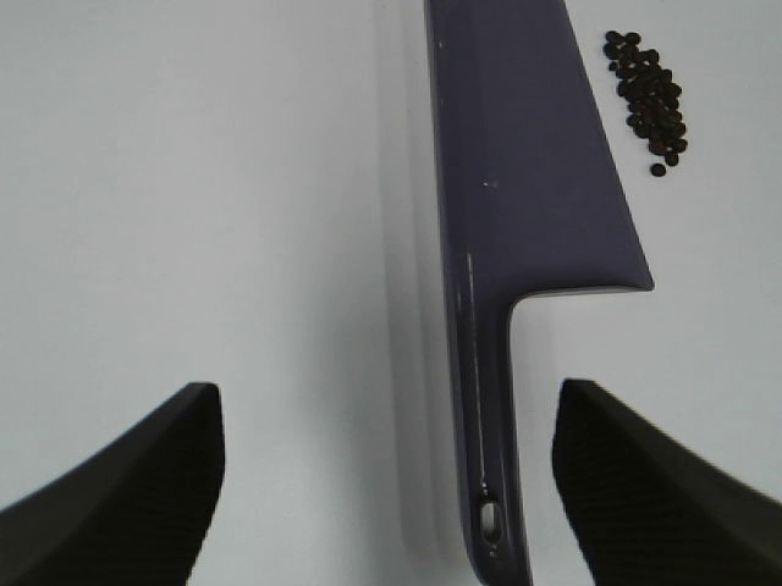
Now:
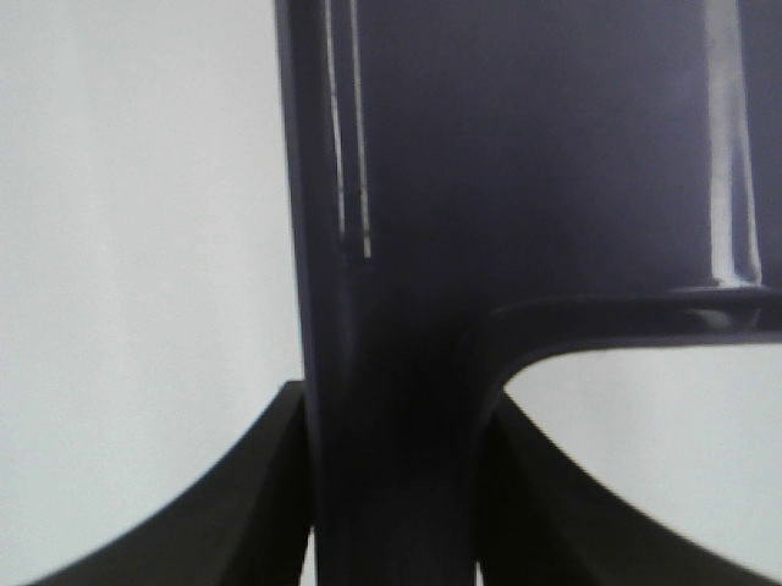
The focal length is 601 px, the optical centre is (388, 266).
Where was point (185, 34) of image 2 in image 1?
[263, 29]
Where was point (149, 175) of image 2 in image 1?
[229, 151]
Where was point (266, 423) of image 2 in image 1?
on the gripper
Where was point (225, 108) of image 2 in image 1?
[299, 94]
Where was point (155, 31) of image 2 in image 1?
[236, 24]
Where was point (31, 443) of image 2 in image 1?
[112, 394]
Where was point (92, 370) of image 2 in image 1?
[173, 326]
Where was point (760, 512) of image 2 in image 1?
[773, 457]
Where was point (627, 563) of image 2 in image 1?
on the gripper
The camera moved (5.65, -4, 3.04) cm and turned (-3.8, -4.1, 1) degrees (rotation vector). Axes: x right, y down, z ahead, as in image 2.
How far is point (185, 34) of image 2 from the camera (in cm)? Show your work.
In image 1: (263, 29)
Lens distortion: small
Without the rotation = (263, 29) rotated by (3.8, 4.1, -1) degrees = (300, -13)
Shift in x = 300 - 185 = 115 px
Pixels from centre = 300 - 388 = -88 px
Depth = (focal length * move right - pixels from centre * move ahead) / shift = (601 * 5.65 - (-88) * 3.04) / 115 = (3395.65 - (-267.52)) / 115 = 3663.17 / 115 = 31.9 cm
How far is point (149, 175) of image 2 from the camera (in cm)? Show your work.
In image 1: (229, 151)
Lens distortion: small
Without the rotation = (229, 151) rotated by (3.8, 4.1, -1) degrees = (270, 114)
Shift in x = 270 - 149 = 121 px
Pixels from centre = 270 - 388 = -118 px
Depth = (focal length * move right - pixels from centre * move ahead) / shift = (601 * 5.65 - (-118) * 3.04) / 121 = (3395.65 - (-358.72)) / 121 = 3754.37 / 121 = 31.0 cm
